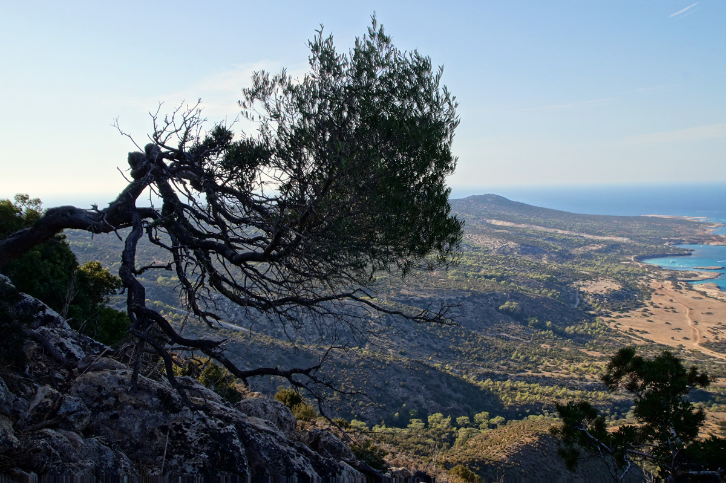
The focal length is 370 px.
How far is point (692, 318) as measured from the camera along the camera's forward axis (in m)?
71.7

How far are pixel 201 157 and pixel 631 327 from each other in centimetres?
7826

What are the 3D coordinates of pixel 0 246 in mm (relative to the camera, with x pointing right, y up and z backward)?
(-4886, -73, -4988)

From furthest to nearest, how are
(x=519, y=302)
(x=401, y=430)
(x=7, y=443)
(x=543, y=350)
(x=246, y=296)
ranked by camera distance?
(x=519, y=302), (x=543, y=350), (x=401, y=430), (x=246, y=296), (x=7, y=443)

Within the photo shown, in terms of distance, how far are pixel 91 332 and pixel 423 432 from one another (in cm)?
2261

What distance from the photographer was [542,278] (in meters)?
78.9

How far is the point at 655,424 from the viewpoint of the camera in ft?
23.9

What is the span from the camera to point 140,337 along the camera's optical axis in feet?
12.1

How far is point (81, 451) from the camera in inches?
142

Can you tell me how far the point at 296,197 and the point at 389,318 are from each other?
3956 centimetres

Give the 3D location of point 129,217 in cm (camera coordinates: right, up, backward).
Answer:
(-328, 33, -519)

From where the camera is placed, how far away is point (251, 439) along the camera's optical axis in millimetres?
4824

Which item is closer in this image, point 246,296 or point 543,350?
point 246,296

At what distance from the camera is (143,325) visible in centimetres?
408

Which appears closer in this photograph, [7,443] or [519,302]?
[7,443]

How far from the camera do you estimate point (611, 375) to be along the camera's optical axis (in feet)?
27.2

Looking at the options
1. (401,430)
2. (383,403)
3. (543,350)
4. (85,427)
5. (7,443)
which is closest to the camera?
(7,443)

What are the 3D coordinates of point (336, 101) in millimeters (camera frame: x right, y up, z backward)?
(-428, 2274, -6016)

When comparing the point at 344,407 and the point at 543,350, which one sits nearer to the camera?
the point at 344,407

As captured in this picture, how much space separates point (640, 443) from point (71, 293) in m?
11.9

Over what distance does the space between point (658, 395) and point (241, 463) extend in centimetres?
783

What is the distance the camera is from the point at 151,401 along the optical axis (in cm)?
453

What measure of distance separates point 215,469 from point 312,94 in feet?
17.7
